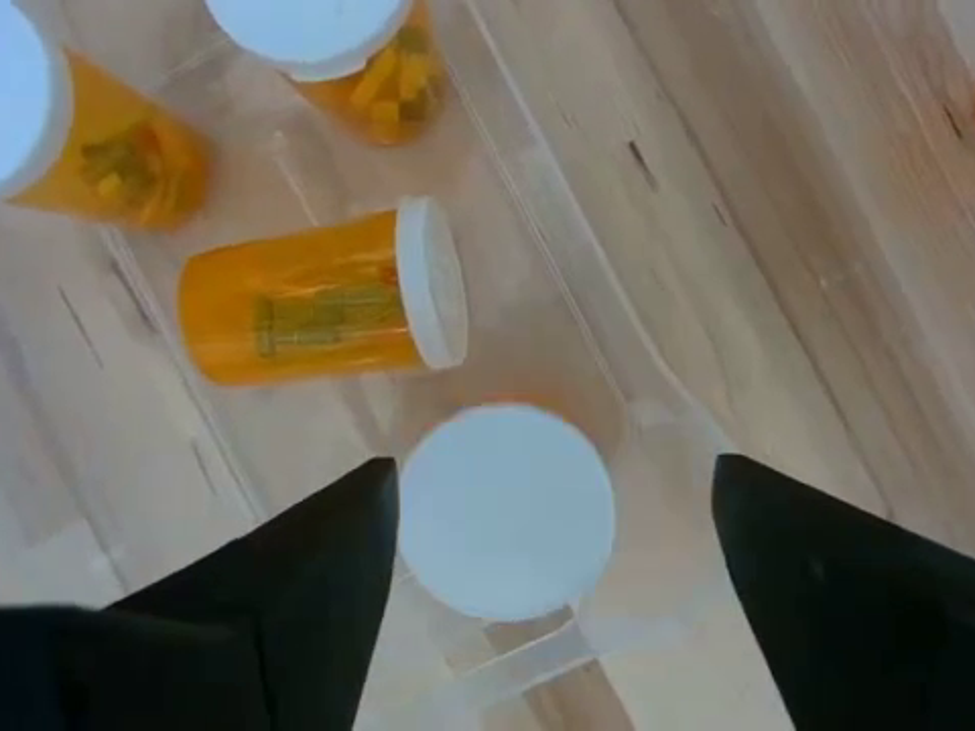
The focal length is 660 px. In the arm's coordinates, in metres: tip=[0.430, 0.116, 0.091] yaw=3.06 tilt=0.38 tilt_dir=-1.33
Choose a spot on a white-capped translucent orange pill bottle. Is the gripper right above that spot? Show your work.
White-capped translucent orange pill bottle: at (504, 506)
Spot straight below the gripper: (567, 467)
Offset right in the image ≈ -0.012 m
Offset up in the image ≈ -0.008 m
Image right, in the arm's axes = (cos(yaw), sin(yaw)) = (cos(3.06), sin(3.06)) = (-0.997, 0.082)
Image up, in the arm's axes = (-sin(yaw), cos(yaw)) = (-0.082, -0.997)
Move = offset right × image right + offset up × image up = -0.012 × (-0.997, 0.082) + (-0.008) × (-0.082, -0.997) = (0.013, 0.007) m
Goal = tip + move = (0.430, 0.116) + (0.013, 0.007) = (0.443, 0.123) m
Length of the move = √(0.013² + 0.007²) = 0.015 m
Lined up (within 0.02 m)? 0.015 < 0.02, so yes
